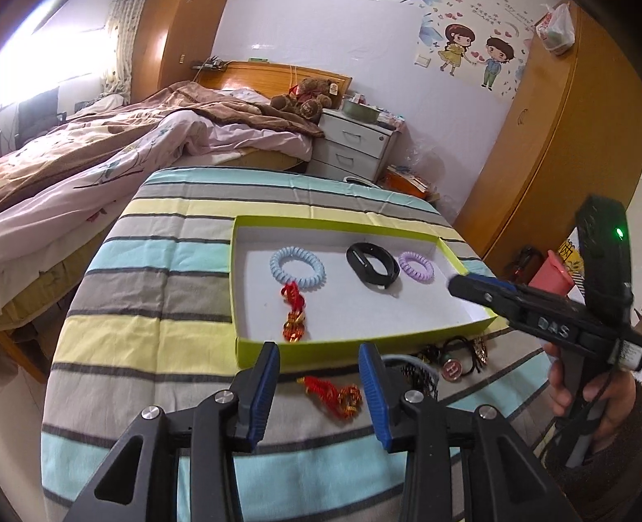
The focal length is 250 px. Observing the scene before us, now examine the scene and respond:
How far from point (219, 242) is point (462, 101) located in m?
1.772

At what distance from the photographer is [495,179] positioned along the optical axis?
108.0 centimetres

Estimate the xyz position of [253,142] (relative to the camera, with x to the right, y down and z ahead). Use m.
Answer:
(-0.273, -0.486, 0.932)

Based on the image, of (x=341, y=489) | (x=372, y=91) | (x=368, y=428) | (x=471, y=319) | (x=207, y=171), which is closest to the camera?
(x=341, y=489)

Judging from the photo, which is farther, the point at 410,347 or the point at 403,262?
the point at 403,262

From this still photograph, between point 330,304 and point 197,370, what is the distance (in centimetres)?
12.9

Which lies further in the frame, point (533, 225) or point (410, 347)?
point (533, 225)

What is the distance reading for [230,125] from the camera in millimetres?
885

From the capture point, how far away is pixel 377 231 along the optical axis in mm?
313

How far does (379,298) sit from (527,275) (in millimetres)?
1032

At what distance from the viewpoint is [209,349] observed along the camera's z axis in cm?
16.3

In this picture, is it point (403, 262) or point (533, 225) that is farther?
point (533, 225)

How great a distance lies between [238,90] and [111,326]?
2.036m

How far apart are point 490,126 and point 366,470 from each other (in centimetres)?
188.5

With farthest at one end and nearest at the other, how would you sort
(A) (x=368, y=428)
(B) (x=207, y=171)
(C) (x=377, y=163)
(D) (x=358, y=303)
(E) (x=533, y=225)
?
(C) (x=377, y=163), (E) (x=533, y=225), (B) (x=207, y=171), (D) (x=358, y=303), (A) (x=368, y=428)

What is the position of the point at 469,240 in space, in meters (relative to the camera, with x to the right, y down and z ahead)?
(0.781, -0.121, 1.177)

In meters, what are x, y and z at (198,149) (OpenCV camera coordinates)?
(-0.416, -0.390, 0.734)

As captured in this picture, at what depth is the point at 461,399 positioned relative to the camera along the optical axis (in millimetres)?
180

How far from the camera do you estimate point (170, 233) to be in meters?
0.244

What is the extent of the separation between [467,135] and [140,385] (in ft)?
6.209

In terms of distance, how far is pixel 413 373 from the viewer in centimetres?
17.1

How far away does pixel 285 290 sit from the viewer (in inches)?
8.44

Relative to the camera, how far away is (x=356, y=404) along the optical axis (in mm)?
159
